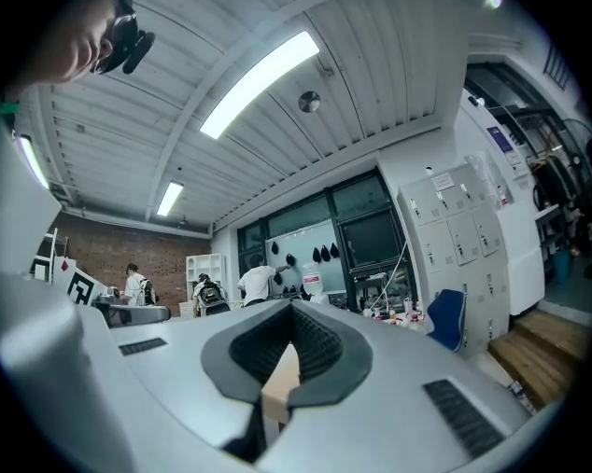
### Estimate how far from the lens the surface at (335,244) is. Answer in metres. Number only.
2.34

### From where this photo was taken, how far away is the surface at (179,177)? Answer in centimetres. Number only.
190

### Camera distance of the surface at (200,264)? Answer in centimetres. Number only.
327

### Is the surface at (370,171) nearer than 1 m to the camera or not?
no

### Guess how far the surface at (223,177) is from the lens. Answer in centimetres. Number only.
223

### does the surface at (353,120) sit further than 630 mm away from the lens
yes

